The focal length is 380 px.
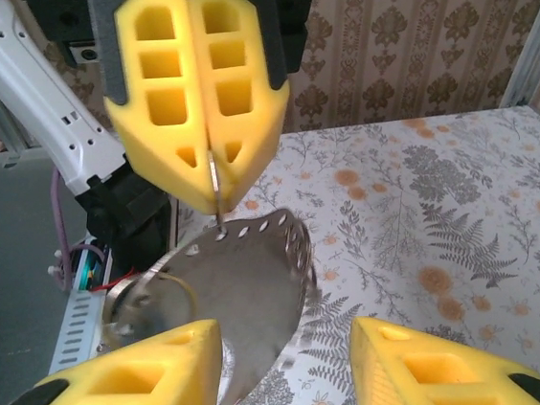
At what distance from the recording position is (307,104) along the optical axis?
0.757m

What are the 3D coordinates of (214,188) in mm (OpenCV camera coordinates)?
(-15, -4, 102)

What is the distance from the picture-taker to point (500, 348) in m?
0.397

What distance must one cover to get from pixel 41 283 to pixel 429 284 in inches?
19.35

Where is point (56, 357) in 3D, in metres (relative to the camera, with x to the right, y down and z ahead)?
(-0.234, 0.170, 0.417)

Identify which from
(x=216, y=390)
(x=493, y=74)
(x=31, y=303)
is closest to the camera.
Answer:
(x=216, y=390)

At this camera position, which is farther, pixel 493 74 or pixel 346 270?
pixel 493 74

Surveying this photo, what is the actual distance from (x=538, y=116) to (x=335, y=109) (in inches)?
15.77

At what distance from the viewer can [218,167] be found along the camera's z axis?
4.08 inches

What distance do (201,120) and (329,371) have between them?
14.15 inches

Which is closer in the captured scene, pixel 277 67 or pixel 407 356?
pixel 407 356

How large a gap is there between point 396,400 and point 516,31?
87.8cm

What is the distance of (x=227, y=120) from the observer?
10.5cm

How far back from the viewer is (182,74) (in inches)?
4.06

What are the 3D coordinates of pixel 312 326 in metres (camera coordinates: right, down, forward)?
(0.049, 0.141, 0.428)

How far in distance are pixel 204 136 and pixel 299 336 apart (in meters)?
0.363

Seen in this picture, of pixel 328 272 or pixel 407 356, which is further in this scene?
pixel 328 272

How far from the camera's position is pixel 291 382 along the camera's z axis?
1.266ft

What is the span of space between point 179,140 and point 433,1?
716 mm

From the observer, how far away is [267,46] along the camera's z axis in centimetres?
10.8

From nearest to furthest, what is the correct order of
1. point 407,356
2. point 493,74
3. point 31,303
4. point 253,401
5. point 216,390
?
1. point 407,356
2. point 216,390
3. point 253,401
4. point 31,303
5. point 493,74

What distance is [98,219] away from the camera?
40.2cm

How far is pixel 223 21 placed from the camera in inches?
4.41
